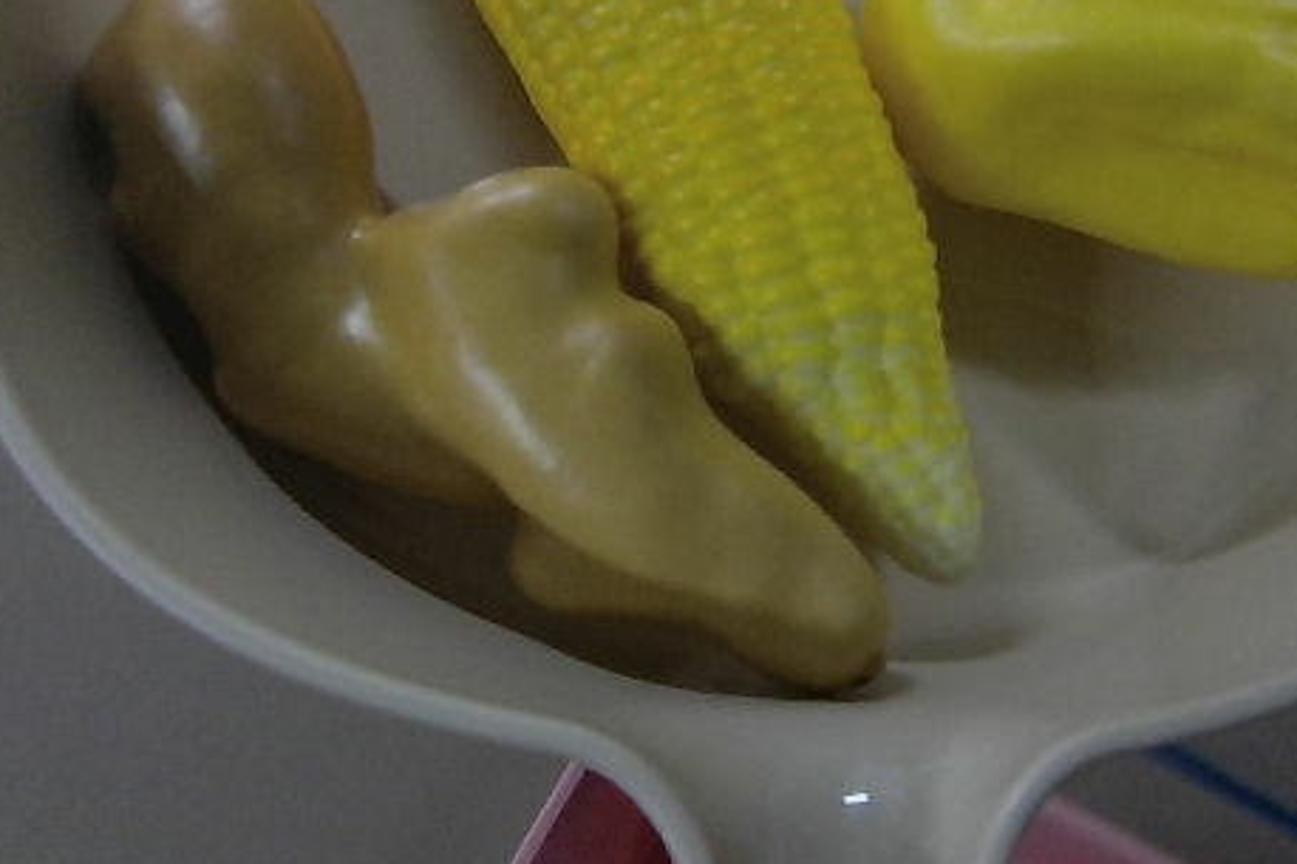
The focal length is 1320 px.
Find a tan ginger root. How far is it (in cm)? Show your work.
Pixel: (417, 347)
Endpoints: (83, 77), (885, 614)
Apparent span = √((885 − 83)² + (614 − 77)²) = 965 px
Physical span ≈ 12.3 cm
Distance from the camera = focal length × physical span ÷ apparent span = 1320 × 12.3 ÷ 965 = 16.8 cm
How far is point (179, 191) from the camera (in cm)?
16.3
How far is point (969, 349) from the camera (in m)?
0.20
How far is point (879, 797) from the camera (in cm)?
12.3
